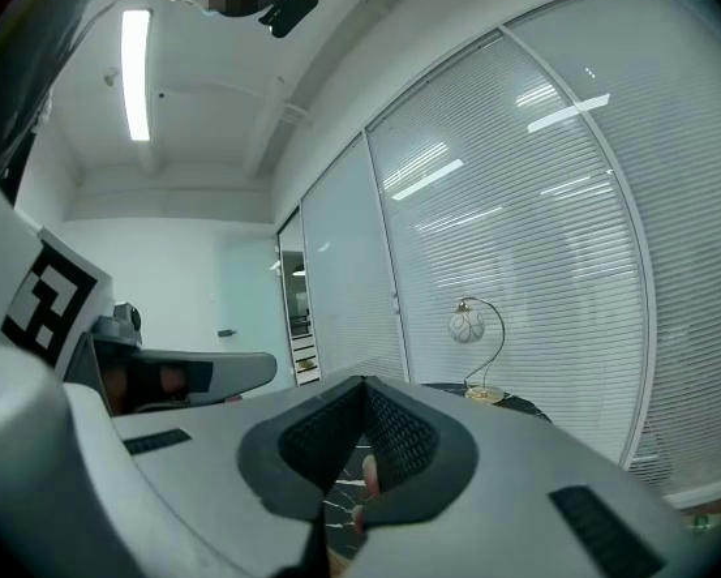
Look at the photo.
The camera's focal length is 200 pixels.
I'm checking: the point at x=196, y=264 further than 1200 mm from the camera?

Yes

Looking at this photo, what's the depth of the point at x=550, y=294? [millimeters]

Somewhere near 538 mm.

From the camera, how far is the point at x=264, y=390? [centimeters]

I'd estimate 235.0 cm.

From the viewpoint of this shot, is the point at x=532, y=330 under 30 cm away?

No

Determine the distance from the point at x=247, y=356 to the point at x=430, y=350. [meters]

It's about 0.981 m.

